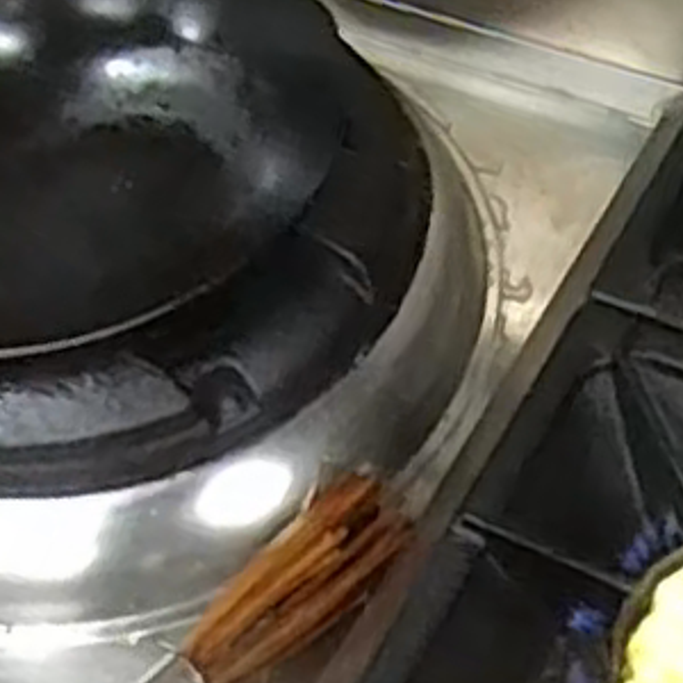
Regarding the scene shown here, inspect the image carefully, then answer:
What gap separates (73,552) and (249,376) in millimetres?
186

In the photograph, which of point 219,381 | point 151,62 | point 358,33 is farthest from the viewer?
point 358,33

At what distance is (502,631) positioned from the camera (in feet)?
2.039

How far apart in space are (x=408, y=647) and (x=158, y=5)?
450 millimetres

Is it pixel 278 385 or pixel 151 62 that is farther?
pixel 151 62

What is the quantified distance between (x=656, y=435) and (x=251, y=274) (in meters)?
0.225

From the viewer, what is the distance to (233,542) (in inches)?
30.48

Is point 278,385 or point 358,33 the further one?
point 358,33

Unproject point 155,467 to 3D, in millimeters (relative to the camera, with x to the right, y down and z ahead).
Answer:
(-96, 65, 733)

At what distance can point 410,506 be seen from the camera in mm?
767

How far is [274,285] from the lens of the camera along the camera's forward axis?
0.735m

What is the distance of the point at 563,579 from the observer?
63.3 centimetres

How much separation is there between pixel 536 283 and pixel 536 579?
0.920ft

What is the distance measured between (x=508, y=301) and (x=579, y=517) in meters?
0.241

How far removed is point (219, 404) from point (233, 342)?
3.3cm

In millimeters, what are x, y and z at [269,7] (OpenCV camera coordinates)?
(-45, -210, 862)

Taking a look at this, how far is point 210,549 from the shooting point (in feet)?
2.538

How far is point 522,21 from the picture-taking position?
0.946m

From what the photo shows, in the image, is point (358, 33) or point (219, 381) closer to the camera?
point (219, 381)

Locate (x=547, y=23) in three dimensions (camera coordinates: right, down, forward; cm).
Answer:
(14.2, -21.9, 94.3)

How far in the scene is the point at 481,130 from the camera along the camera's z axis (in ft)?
3.192

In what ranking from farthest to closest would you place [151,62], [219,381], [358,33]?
[358,33], [151,62], [219,381]

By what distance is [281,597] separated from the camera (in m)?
0.701
